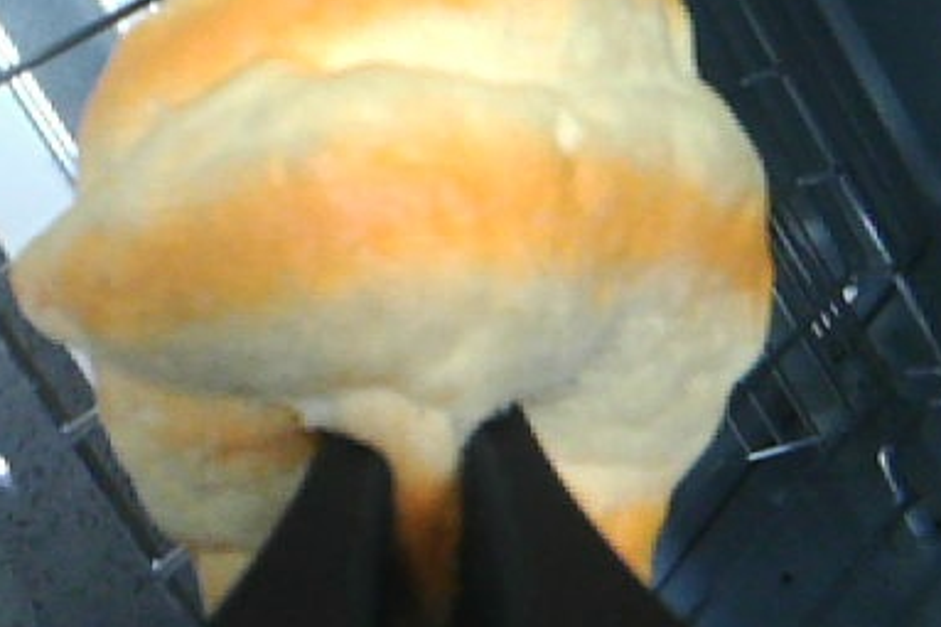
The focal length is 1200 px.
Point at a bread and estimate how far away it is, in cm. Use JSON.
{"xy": [416, 178], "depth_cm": 10.2}
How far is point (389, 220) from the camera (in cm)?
10.0
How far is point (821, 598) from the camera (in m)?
0.240
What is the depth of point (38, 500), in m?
0.228
